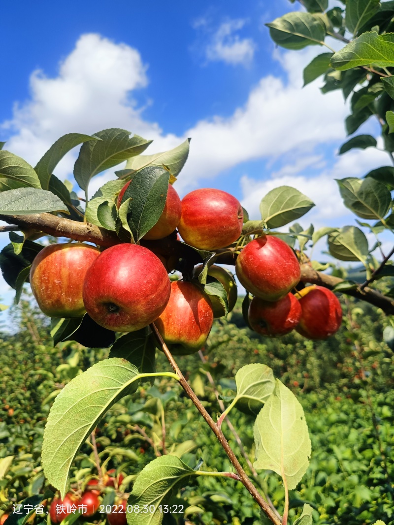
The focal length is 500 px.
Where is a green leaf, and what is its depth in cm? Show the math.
Pixel: (82, 415)
Edge pixels: (45, 473), (118, 359)
Apparent size = √((118 − 45)² + (473 − 359)²) = 135 px
True size ≈ 9.6 cm
Distance from the camera = focal length × true size / apparent size = 500 × 9.6 / 135 = 35.6 cm
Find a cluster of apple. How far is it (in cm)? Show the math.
Pixel: (183, 302)
Edge pixels: (30, 274), (335, 295)
Apparent size = √((335 − 30)² + (295 − 274)²) = 306 px
True size ≈ 27.0 cm
Distance from the camera = focal length × true size / apparent size = 500 × 27.0 / 306 = 44.1 cm
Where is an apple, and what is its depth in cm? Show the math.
Pixel: (125, 288)
Edge pixels: (97, 323), (152, 253)
Apparent size = √((152 − 97)² + (323 − 253)²) = 89 px
True size ≈ 6.7 cm
Distance from the camera = focal length × true size / apparent size = 500 × 6.7 / 89 = 37.6 cm
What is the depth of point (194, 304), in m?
0.440
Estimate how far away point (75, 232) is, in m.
0.412
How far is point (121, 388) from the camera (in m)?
0.364
